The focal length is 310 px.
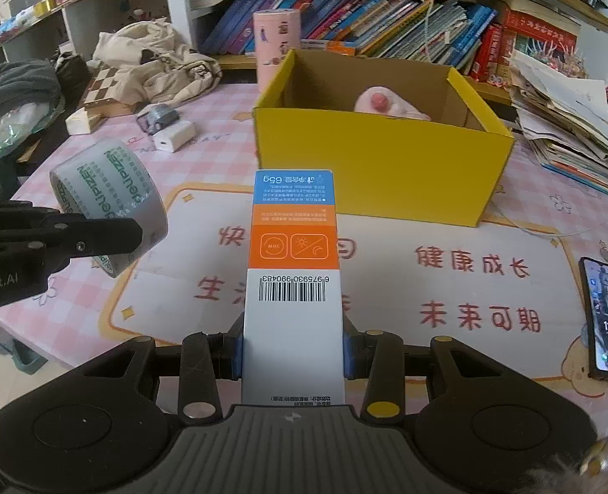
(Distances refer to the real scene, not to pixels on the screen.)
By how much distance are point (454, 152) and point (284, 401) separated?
0.253 meters

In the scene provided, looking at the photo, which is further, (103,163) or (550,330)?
(550,330)

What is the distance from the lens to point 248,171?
384 mm

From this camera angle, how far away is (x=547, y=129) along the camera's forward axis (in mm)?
381

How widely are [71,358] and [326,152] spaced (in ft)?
1.009

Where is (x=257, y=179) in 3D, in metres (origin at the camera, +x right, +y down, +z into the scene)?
(-0.022, -0.031, 0.142)

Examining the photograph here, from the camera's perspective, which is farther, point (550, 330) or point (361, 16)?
point (361, 16)

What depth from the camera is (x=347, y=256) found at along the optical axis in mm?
297

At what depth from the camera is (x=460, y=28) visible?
1.585ft

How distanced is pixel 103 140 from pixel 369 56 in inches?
24.07

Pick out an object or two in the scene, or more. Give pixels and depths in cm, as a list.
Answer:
- small carton (293, 276): 12.1 cm
- yellow box (381, 167): 28.0 cm

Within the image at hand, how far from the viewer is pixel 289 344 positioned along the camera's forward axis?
10.9cm

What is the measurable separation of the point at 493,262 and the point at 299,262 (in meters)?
0.264

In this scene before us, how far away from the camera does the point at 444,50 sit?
533 mm

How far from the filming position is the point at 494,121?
0.258 metres

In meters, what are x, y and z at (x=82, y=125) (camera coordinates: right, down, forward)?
(-0.444, -0.247, 0.483)

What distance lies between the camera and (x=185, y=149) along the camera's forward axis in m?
0.425

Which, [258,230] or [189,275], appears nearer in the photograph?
[258,230]
